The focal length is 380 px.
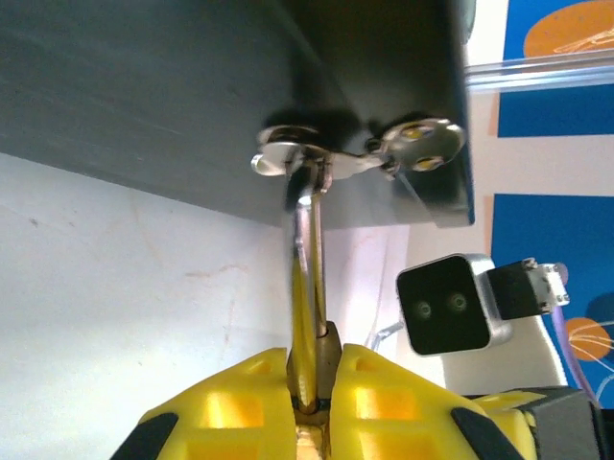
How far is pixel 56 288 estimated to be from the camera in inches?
4.21

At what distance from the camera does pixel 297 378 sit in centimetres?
7.3

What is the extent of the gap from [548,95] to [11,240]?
823mm

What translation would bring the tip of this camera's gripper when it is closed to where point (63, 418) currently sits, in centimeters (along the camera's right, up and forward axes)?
(-7.4, -2.1, 1.8)

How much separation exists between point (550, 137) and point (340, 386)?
751mm

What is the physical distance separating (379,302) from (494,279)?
11.82 inches

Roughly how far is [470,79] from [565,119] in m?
0.184

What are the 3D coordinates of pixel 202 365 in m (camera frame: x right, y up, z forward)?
(-0.047, -0.061, 0.168)

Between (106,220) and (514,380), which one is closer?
(106,220)

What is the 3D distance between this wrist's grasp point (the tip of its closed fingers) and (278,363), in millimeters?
14

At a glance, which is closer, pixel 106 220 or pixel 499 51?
pixel 106 220

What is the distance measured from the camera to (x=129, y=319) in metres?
0.130

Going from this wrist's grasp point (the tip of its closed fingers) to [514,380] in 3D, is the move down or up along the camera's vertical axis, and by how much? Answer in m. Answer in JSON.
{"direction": "down", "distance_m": 0.032}

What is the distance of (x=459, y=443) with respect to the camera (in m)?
0.054

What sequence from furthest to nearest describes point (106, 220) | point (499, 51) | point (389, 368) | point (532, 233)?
1. point (499, 51)
2. point (532, 233)
3. point (106, 220)
4. point (389, 368)

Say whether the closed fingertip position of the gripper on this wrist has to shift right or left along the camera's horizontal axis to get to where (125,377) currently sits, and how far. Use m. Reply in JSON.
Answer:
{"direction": "left", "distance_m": 0.065}

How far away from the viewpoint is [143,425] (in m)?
0.060

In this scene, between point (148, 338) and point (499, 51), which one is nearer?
point (148, 338)

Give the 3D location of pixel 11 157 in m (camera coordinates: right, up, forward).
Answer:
(-0.076, 0.018, 0.095)

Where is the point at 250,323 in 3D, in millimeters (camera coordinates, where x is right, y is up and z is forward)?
(-30, -50, 202)

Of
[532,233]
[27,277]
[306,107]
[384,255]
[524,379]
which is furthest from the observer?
[532,233]

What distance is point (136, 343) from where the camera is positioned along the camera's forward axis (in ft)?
0.440

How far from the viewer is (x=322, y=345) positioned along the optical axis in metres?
0.078

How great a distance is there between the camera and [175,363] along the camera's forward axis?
152 millimetres

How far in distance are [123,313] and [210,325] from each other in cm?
4.9

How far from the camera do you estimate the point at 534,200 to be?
2.093ft
